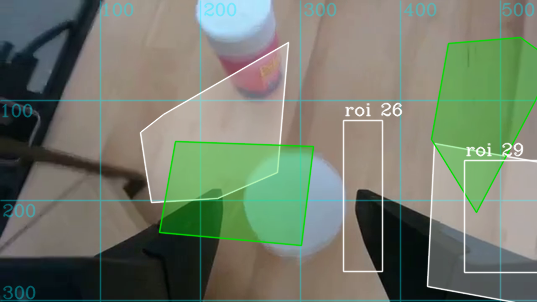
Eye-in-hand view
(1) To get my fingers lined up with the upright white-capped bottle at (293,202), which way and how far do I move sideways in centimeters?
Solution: Right: 0.1 centimeters
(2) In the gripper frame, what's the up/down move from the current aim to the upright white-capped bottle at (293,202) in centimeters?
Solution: Down: 0.6 centimeters
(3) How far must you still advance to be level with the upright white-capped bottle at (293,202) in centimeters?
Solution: Approx. 0.8 centimeters
